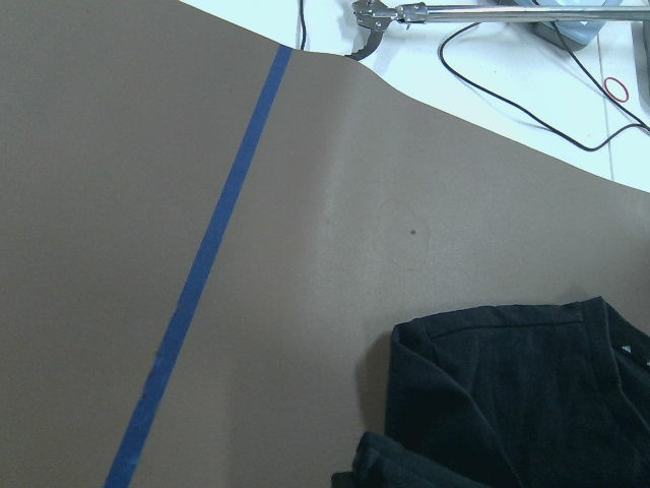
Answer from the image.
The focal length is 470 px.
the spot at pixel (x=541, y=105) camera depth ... 0.588 m
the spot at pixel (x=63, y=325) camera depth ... 0.231 m
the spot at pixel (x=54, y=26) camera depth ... 0.299 m
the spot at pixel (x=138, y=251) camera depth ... 0.256 m
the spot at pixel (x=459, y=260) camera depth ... 0.318 m
